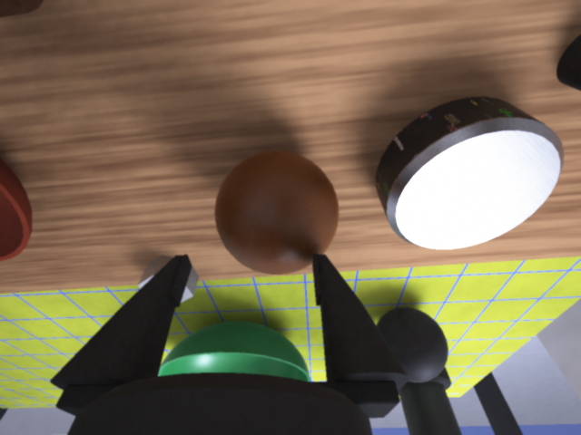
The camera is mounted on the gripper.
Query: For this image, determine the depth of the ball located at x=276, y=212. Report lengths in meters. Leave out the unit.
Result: 0.115
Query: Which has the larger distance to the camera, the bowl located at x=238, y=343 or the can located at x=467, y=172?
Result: bowl
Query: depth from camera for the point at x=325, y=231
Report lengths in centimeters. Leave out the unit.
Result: 12.7
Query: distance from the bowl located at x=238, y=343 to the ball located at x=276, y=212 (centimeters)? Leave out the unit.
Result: 17.9
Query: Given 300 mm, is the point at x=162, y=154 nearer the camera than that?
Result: yes
